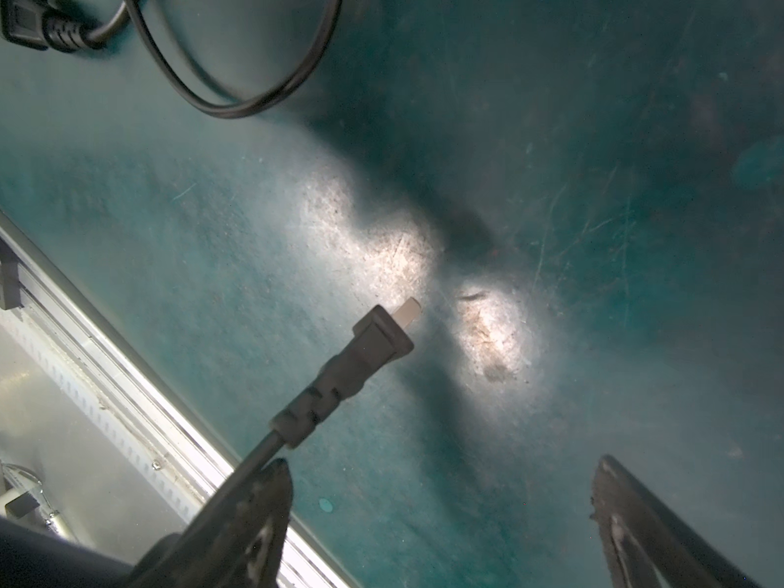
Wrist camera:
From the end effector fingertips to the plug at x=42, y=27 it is 28.8cm.
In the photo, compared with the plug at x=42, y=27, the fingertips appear lower.
